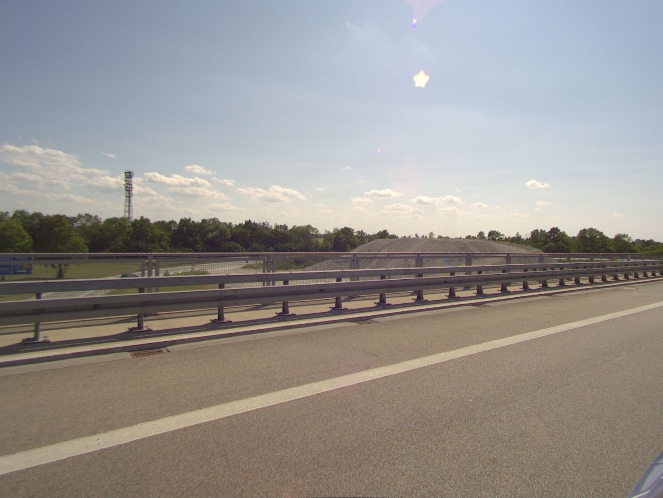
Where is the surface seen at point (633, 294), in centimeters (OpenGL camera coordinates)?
(970, -141, -1285)

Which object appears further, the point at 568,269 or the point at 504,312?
the point at 568,269

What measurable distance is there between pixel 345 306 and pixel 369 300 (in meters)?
0.87

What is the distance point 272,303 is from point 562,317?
6.22m

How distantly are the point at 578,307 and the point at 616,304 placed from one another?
140 cm

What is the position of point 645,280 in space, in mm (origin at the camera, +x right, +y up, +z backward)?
(14252, -1385, -18108)

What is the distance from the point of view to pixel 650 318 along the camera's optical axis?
8405 mm

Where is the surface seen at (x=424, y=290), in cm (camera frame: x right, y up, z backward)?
(274, -117, -1195)

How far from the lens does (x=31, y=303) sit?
224 inches

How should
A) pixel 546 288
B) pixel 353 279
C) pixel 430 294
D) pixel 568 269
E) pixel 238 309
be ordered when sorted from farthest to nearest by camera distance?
pixel 568 269 → pixel 546 288 → pixel 430 294 → pixel 353 279 → pixel 238 309

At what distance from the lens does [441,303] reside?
1021 centimetres

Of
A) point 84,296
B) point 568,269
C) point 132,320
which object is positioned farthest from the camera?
point 568,269

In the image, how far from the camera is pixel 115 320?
284 inches

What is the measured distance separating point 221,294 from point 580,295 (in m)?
11.2

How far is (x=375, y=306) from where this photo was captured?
9485 millimetres

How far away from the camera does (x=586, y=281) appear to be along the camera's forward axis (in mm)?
16542

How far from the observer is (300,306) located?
896 cm

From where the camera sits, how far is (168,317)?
7.63 meters

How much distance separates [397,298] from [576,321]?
407 centimetres

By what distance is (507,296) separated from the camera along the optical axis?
11.8 meters

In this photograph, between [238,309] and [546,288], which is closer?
[238,309]

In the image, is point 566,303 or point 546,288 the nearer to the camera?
point 566,303

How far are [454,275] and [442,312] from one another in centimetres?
197
